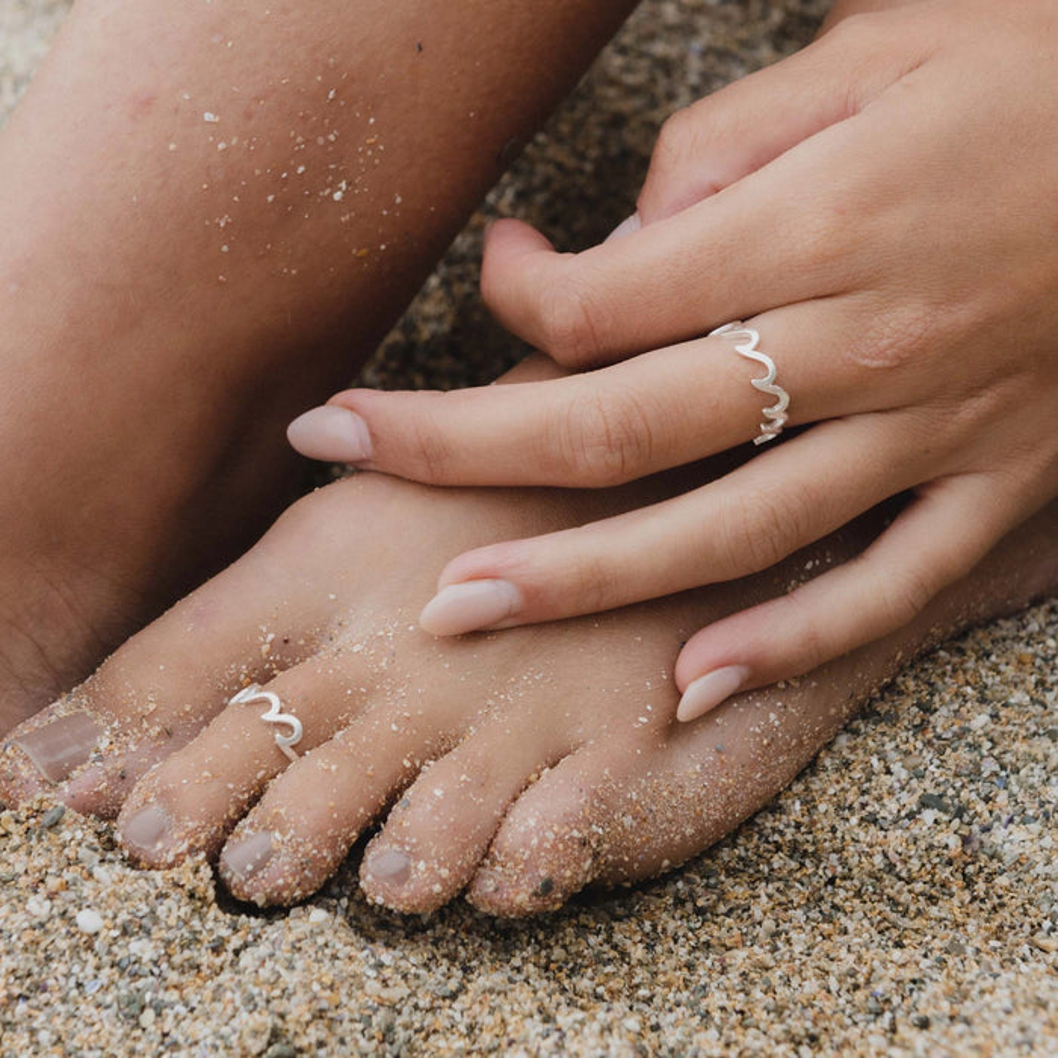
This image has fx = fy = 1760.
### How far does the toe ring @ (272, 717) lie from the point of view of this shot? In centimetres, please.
26.5cm

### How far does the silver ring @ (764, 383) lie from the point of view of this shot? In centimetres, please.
25.8cm

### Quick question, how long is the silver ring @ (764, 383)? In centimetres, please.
1.8cm

